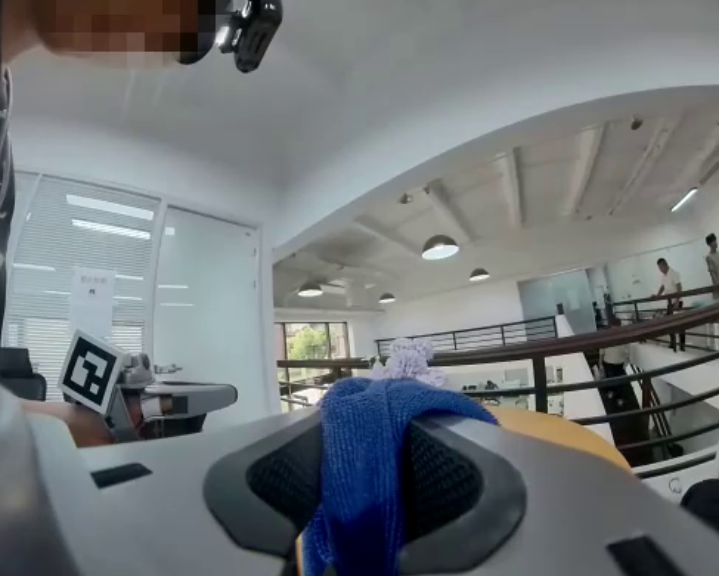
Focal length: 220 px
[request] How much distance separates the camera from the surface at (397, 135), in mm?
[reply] It's 1467 millimeters away.
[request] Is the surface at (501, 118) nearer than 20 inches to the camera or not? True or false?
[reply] false
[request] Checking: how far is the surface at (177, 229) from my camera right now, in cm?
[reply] I'd estimate 163.0 centimeters.
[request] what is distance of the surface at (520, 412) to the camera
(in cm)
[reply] Its depth is about 69.5 centimeters.
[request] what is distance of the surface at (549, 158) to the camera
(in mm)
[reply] That's 2832 millimeters.
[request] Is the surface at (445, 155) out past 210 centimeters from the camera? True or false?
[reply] false
